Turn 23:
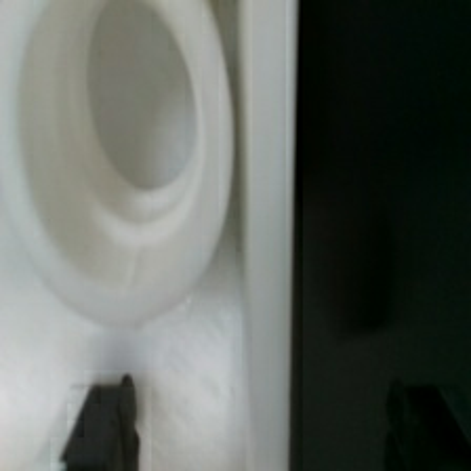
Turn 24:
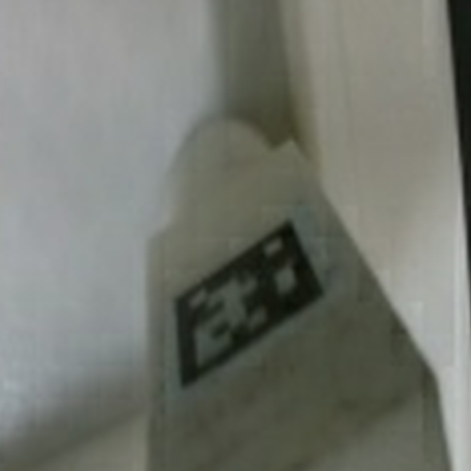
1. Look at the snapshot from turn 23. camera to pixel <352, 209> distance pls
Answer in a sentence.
The camera is 8.4 cm from pixel <352, 209>.
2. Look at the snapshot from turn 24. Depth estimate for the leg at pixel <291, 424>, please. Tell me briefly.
6.9 cm, roughly.
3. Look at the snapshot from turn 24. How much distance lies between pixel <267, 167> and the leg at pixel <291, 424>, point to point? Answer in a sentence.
It comes to 5.3 cm.
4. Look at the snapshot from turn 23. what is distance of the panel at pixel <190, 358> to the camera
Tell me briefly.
8.8 cm, roughly.
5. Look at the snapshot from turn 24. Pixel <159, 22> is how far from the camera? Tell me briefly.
Approximately 14.1 cm.
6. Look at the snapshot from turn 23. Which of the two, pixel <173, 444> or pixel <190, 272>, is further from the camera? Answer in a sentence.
That's pixel <173, 444>.
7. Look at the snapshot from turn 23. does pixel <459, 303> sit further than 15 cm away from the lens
Nope.
